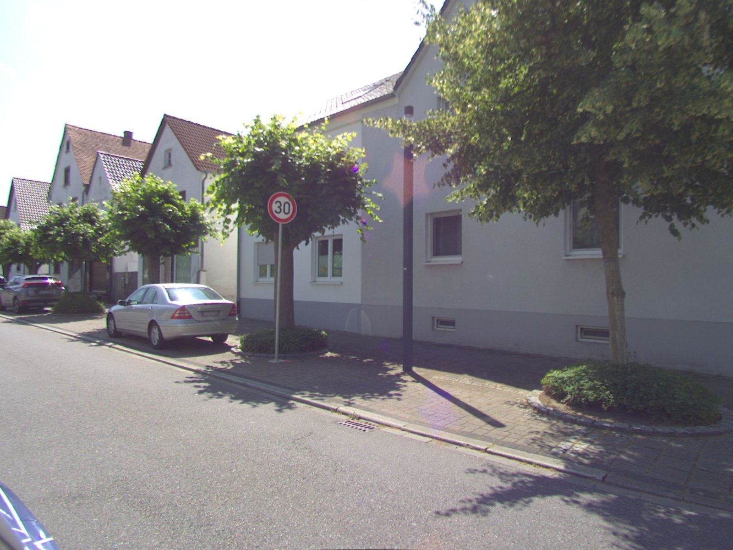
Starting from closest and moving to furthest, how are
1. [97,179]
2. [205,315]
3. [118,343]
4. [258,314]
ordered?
[205,315]
[118,343]
[258,314]
[97,179]

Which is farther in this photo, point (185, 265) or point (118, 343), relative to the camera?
point (185, 265)

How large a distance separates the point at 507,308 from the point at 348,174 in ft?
14.5

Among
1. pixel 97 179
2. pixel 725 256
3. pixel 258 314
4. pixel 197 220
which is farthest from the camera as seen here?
pixel 97 179

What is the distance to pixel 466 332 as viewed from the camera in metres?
10.6

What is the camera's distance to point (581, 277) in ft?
29.4

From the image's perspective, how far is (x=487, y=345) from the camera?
10.3 m

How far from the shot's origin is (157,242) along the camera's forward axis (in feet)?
47.3

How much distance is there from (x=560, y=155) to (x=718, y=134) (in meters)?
1.23

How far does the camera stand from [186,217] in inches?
590

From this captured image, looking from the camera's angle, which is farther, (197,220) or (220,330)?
(197,220)

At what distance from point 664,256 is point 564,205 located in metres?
3.34

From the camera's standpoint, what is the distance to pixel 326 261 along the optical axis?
14540mm

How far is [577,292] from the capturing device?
899 centimetres

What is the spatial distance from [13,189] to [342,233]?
44647 mm

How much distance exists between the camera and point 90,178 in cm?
3006

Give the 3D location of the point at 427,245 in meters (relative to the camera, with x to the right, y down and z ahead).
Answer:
(1.53, -0.71, 11.51)

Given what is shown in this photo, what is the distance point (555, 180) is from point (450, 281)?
6.05m

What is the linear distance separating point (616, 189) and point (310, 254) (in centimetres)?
1022

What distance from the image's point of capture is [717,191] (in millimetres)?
5129

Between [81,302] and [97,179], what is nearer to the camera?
[81,302]

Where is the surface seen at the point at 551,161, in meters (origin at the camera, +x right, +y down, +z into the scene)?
(1.83, -1.10, 4.51)

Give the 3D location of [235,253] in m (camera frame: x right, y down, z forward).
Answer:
(-5.96, -0.95, 20.88)
